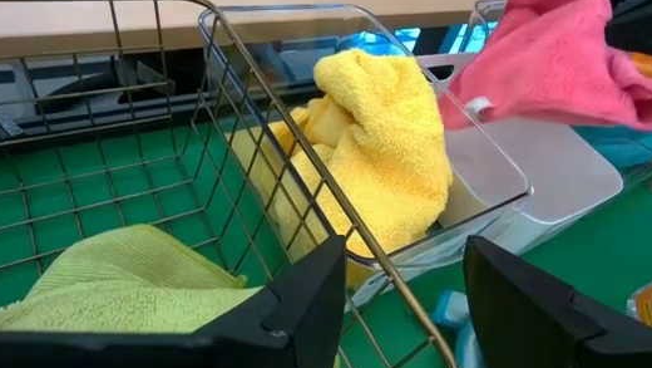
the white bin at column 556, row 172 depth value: 0.370 metres
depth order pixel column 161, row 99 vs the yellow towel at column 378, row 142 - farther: Pixel column 161, row 99
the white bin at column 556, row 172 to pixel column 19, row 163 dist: 0.443 metres
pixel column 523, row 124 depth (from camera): 0.392 metres
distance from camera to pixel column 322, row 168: 0.195 metres
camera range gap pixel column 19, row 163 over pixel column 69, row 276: 0.070 metres
